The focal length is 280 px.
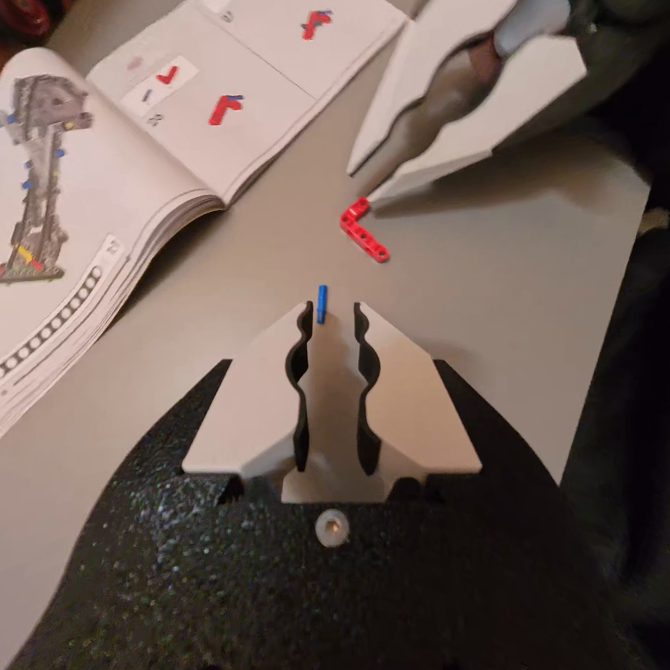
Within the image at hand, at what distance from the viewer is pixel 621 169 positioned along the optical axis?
199mm

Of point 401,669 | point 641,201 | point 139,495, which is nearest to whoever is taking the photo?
point 401,669

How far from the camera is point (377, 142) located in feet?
0.471

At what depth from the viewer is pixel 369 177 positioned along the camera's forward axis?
190mm

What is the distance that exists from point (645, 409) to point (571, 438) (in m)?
0.048

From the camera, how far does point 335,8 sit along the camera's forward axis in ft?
0.674

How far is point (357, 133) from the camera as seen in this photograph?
0.194 meters

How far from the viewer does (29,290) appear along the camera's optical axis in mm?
168

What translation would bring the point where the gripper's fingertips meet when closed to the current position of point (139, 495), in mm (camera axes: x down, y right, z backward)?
(48, -40, 95)

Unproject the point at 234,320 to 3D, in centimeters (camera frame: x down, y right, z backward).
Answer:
(-0.9, -6.2, -17.4)

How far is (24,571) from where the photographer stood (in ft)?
0.495

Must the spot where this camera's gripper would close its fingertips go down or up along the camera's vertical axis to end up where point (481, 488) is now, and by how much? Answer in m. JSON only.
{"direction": "down", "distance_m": 0.047}

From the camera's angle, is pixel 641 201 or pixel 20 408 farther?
pixel 641 201

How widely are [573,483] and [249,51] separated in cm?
36.1

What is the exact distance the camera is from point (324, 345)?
17.4cm

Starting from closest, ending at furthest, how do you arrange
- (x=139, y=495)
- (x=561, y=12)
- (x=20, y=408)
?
(x=139, y=495)
(x=561, y=12)
(x=20, y=408)

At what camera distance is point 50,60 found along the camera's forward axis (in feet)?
0.522

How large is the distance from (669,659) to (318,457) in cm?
20.9

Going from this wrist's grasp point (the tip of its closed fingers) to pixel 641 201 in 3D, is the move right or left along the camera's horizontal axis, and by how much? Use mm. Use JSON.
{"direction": "right", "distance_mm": 214}

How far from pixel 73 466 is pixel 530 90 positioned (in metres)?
0.298

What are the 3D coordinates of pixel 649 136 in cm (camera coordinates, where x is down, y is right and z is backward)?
(-13.9, 22.0, -19.7)

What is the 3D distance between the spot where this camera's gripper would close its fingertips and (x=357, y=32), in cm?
21.1

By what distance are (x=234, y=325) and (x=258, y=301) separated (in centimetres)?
2.1

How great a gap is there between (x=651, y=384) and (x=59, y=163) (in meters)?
0.372

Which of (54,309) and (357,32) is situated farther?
(357,32)

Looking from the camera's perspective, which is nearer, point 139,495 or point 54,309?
point 139,495

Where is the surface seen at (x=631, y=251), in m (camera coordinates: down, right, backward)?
(-0.063, 0.224, -0.212)
